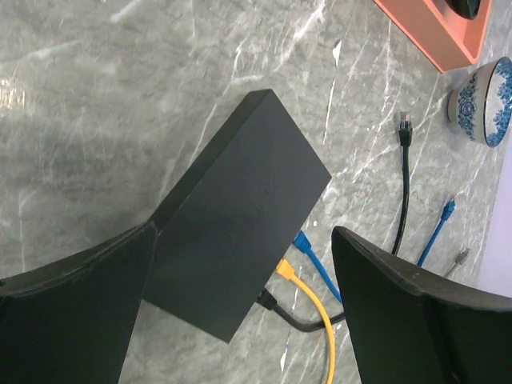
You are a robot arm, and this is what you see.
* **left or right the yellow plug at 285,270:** right
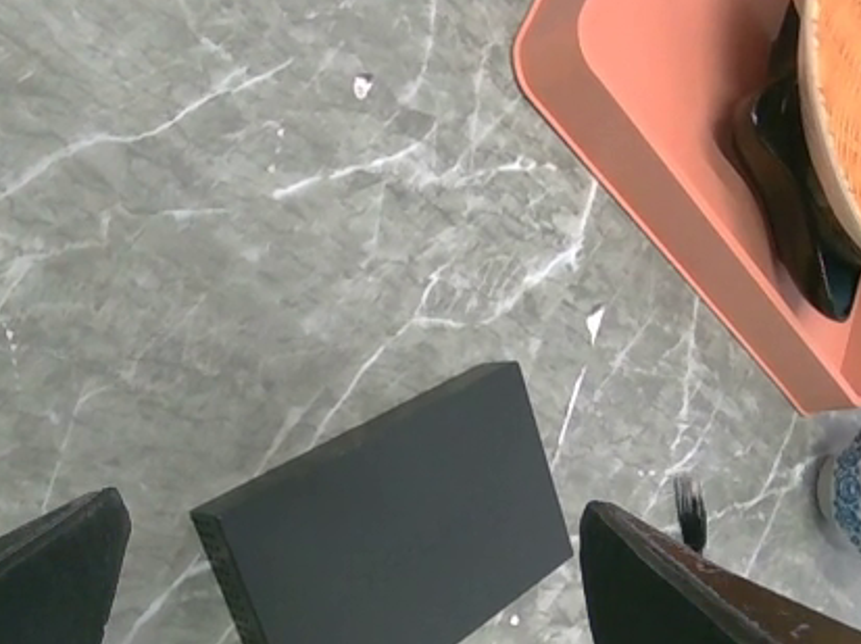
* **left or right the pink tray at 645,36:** right
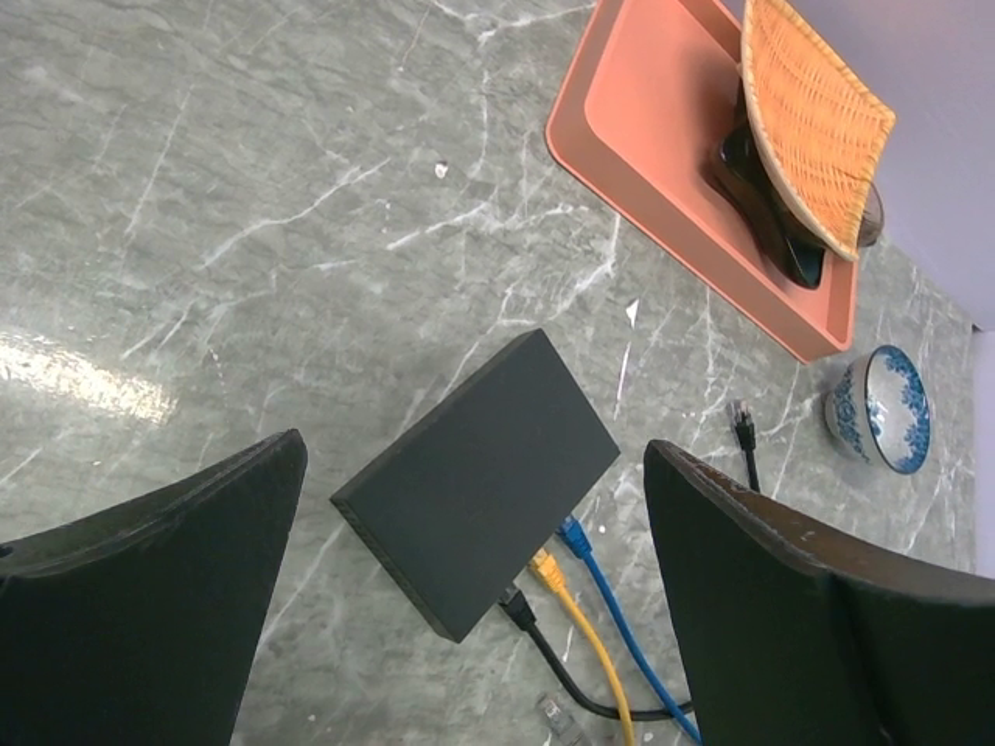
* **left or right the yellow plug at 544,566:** right
